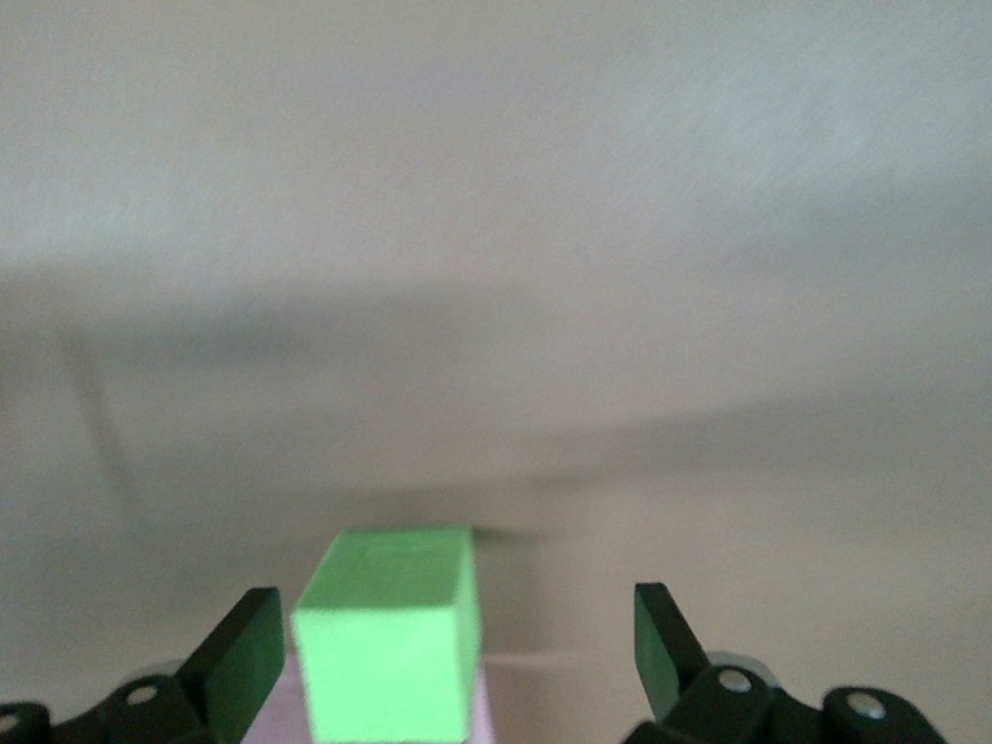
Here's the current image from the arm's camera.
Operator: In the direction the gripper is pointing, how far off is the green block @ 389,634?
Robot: Approximately 1.8 inches.
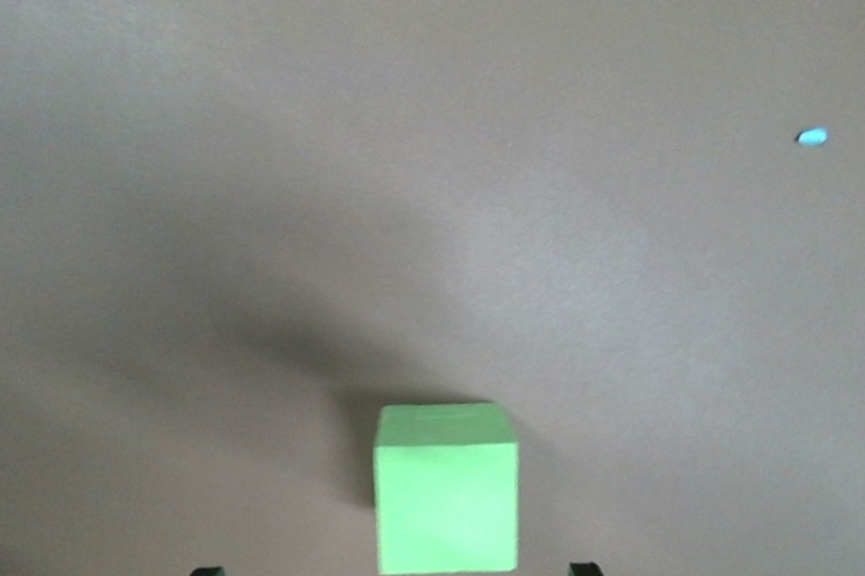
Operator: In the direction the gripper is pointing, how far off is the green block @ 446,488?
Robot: Approximately 3.4 inches.
